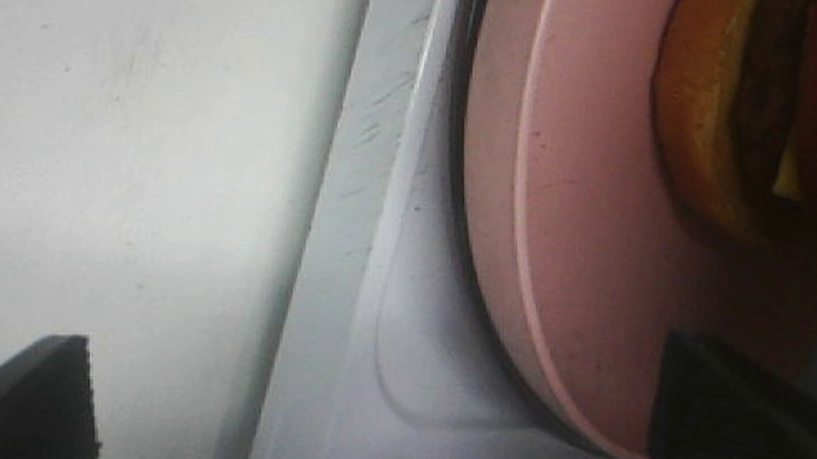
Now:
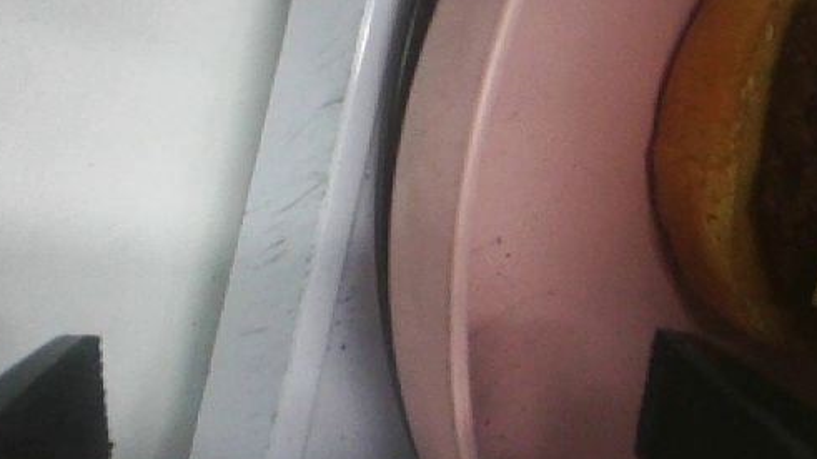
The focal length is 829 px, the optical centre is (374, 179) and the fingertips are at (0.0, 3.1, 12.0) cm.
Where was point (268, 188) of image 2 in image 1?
[364, 88]
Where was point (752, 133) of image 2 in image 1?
[733, 61]
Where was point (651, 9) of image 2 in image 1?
out of view
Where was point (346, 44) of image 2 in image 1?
out of view
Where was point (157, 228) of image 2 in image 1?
[274, 118]
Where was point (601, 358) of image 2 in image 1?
[611, 236]
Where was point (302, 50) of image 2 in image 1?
out of view
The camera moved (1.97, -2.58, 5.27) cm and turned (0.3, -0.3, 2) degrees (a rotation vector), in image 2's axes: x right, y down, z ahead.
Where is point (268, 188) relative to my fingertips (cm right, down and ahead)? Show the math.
Match in image 1: (364, 88)
Lens distortion: small
Corrected for the turn = (364, 88) rotated by (-0.3, 0.3, -2) degrees = (365, 93)
Shift in x = 365 − 268 = 97 px
Pixels from centre = 365 − 374 = -9 px
Depth = (focal length × move right − pixels from centre × move ahead) / shift = (829 × 1.97 − (-9) × 5.27) / 97 = (1633.13 − (-47.43)) / 97 = 1680.56 / 97 = 17.3 cm
Right of the camera = (x − centre x) × depth / focal length = (268 − 374) × 17.3 / 829 = -2.2 cm
Down from the camera = (y − centre y) × depth / focal length = (188 − 179) × 17.3 / 829 = 0.2 cm
From the fingertips = (right, down, depth) − fingertips = (-2.2, 0.2, 17.3) − (0.0, 3.1, 12.0) = (-2.2, -2.9, 5.3) cm
Between the fingers? no
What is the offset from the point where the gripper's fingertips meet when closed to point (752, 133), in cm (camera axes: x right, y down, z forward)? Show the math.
Match in image 1: (733, 61)
Lens distortion: small
Corrected for the turn = (733, 61) rotated by (-0.3, 0.3, -2) degrees = (734, 53)
Shift in y = 53 − 133 = -80 px
Pixels from centre = 53 − 179 = -126 px
Depth = (focal length × move down − pixels from centre × move ahead) / shift = (829 × (-2.58) − (-126) × 5.27) / (-80) = (-2138.82 − (-664.02)) / (-80) = -1474.8 / (-80) = 18.4 cm
Right of the camera = (x − centre x) × depth / focal length = (752 − 374) × 18.4 / 829 = 8.4 cm
Down from the camera = (y − centre y) × depth / focal length = (133 − 179) × 18.4 / 829 = -1.0 cm
From the fingertips = (right, down, depth) − fingertips = (8.4, -1.0, 18.4) − (0.0, 3.1, 12.0) = (8.4, -4.1, 6.4) cm
Between the fingers? no
